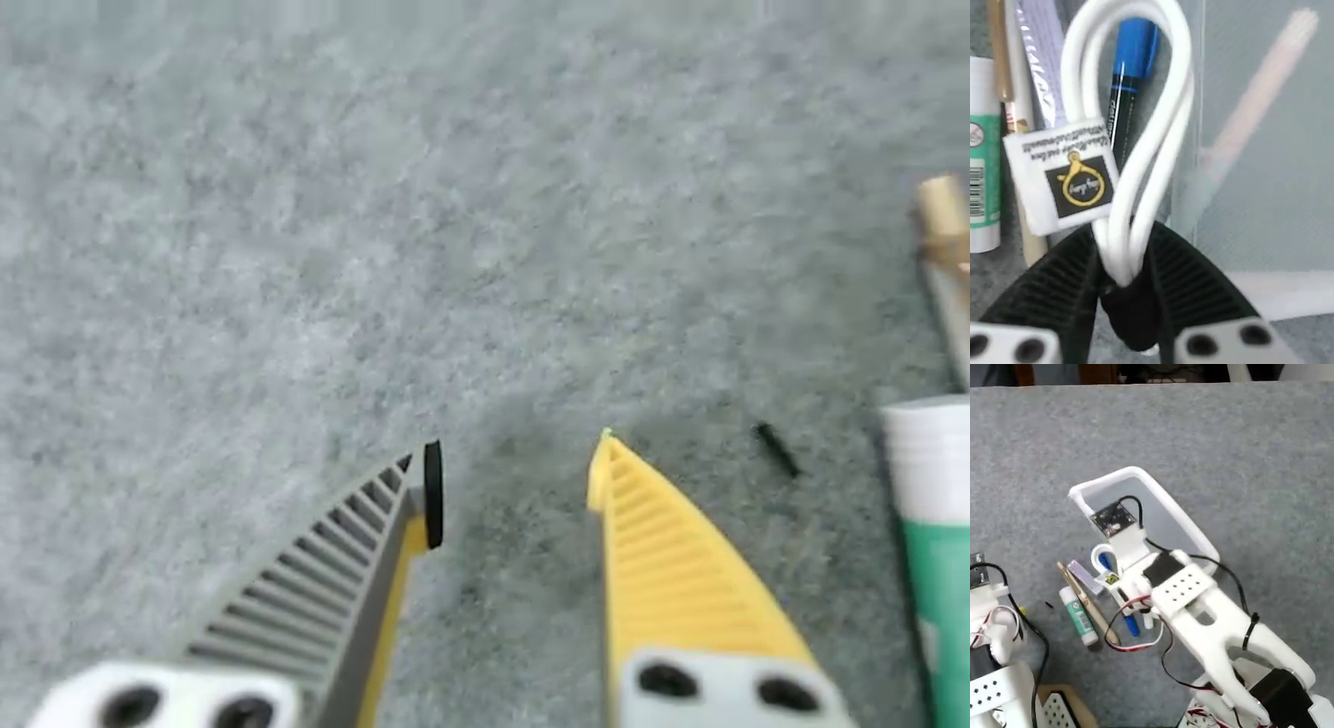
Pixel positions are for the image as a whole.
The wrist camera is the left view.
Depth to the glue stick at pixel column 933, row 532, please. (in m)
about 0.126 meters

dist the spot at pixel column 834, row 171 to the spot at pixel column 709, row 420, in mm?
about 56 millimeters

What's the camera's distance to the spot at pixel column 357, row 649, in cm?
about 8.6 centimeters

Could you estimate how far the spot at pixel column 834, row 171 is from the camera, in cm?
about 14.1 centimeters

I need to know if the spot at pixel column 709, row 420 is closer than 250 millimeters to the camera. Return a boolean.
true

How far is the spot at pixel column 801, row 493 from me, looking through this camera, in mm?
about 140 millimeters

